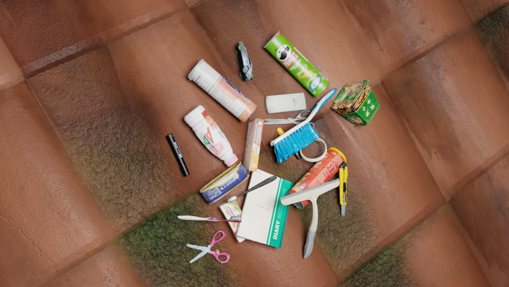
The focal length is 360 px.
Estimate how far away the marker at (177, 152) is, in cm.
106.6
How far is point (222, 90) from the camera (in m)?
1.057
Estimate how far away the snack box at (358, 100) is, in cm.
120.3
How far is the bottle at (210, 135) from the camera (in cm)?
107.8
